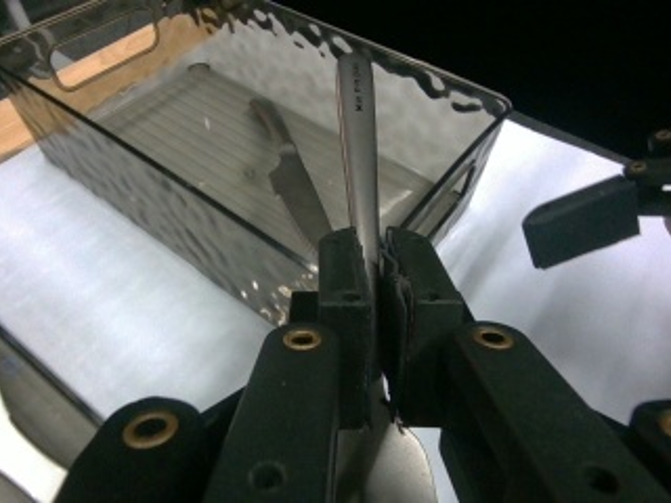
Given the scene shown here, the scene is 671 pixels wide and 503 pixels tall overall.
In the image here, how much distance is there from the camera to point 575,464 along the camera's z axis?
1.92 inches

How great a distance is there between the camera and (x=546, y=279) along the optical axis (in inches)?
10.56

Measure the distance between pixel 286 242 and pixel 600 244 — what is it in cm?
16.4

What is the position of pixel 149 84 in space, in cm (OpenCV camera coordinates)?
(-14.7, -13.2, 35.7)

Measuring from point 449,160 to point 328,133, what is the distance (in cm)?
9.5

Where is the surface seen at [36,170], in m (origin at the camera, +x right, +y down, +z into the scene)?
(-0.202, -0.055, 0.303)

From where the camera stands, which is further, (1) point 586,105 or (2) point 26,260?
(1) point 586,105

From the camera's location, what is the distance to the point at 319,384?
6.2 centimetres

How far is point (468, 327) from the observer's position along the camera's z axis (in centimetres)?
7.5

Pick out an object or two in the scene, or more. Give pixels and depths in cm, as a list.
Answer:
- metal fork [359, 147]: 12.4 cm
- knife [288, 179]: 30.6 cm

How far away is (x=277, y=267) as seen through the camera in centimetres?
19.0

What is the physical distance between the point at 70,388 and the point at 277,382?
0.656 ft

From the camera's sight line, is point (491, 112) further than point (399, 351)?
Yes

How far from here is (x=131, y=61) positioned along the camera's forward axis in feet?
1.093

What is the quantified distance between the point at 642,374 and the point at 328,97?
253mm

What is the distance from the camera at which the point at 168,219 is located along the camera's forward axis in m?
0.234

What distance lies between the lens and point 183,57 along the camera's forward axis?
1.204 feet

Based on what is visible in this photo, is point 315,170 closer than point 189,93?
Yes
